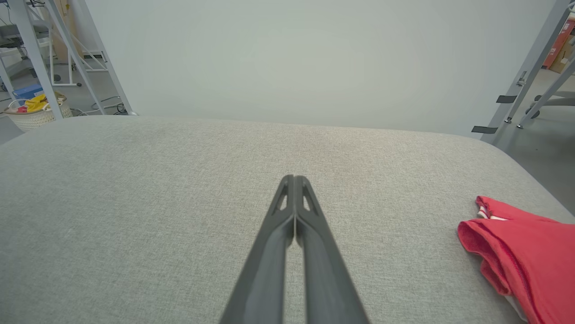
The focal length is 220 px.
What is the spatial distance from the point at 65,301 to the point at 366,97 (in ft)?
2.253

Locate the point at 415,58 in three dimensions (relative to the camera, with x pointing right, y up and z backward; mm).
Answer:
(321, 255, -540)

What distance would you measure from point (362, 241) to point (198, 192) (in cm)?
21.8

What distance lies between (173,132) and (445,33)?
0.645 m

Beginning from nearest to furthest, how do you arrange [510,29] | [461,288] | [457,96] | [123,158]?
[461,288], [123,158], [510,29], [457,96]

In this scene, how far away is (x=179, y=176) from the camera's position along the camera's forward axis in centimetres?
32.8

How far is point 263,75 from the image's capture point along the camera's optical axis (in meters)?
0.641

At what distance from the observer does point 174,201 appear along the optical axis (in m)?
0.288

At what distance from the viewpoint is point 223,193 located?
298mm

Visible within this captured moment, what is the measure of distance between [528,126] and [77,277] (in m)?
2.192

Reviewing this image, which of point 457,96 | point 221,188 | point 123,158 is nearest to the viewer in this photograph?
point 221,188

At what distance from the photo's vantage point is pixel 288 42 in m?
0.574

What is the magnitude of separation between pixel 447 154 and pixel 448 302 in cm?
27.4

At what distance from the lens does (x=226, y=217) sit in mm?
269

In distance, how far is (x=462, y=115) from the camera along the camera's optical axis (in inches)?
23.74

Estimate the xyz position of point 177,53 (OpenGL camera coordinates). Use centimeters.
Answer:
(-32.4, 32.0, -64.9)

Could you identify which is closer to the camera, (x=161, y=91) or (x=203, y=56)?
(x=203, y=56)

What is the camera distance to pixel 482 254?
211mm

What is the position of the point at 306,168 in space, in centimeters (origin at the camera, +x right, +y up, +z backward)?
(3.1, -1.3, -34.1)

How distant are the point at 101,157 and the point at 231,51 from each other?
42.0cm

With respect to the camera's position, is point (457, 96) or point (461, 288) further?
point (457, 96)

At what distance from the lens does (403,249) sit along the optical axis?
0.775 feet

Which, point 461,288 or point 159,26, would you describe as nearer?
point 461,288
